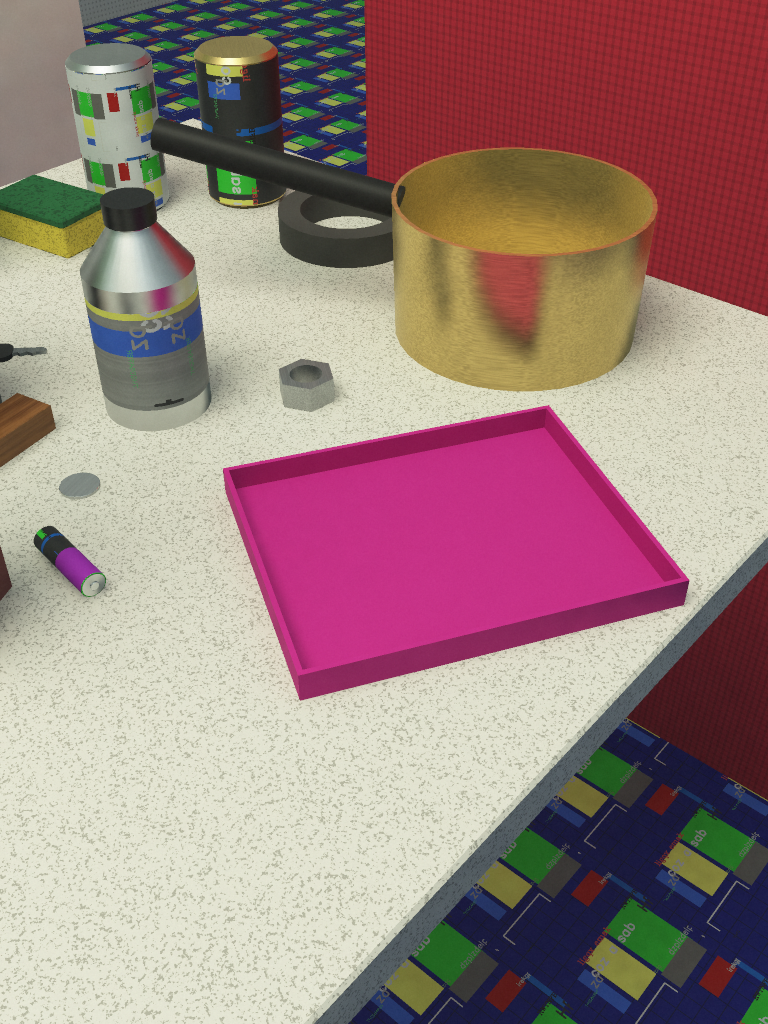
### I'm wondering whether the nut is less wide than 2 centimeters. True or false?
False

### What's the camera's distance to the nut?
68.8 centimeters

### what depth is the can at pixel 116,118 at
86.4 centimeters

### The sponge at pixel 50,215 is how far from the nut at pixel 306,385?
30.1 centimeters

